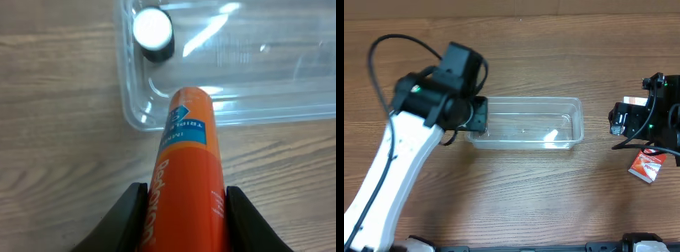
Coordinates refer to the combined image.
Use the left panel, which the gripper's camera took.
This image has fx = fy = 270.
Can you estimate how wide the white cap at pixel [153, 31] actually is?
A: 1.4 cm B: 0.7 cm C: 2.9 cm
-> C: 2.9 cm
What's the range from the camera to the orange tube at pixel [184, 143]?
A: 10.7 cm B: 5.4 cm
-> A: 10.7 cm
